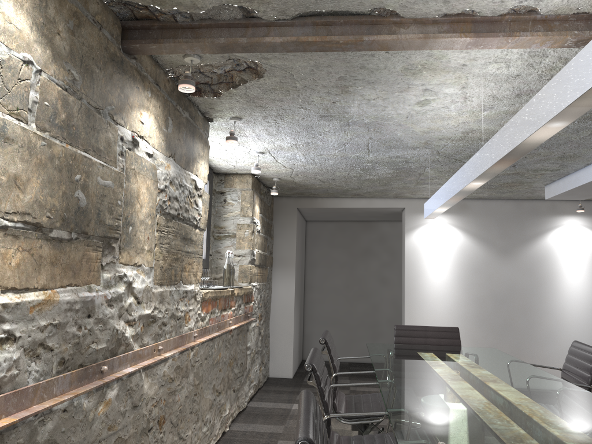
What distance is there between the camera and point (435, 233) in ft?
19.8

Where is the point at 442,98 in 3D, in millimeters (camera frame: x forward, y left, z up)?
(2770, -792, 667)

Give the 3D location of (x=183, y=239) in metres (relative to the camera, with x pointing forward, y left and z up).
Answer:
(2.80, 0.62, -0.09)

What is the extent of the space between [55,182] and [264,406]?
3615 millimetres

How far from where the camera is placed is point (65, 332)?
162 cm

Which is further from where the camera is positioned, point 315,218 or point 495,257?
point 315,218

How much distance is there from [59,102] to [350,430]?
10.9 ft

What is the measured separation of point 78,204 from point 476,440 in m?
1.43

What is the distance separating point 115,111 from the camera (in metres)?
1.96

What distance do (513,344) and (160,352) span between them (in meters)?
4.67

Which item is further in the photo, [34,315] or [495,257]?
[495,257]

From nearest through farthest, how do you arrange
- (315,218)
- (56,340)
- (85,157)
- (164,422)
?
(56,340), (85,157), (164,422), (315,218)

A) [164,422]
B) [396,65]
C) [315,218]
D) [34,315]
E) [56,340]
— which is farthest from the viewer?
[315,218]

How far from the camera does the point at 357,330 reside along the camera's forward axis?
288 inches

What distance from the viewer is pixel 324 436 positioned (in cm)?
130

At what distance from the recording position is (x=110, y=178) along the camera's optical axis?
1.92 meters

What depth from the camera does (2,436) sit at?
1.33m

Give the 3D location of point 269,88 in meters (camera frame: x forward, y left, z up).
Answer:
(2.69, 0.14, 0.70)

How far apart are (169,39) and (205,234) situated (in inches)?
108

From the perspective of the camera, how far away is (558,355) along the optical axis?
5.74m

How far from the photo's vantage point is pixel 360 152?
3999mm

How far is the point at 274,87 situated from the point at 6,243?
166 cm

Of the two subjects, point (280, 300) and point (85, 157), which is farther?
point (280, 300)
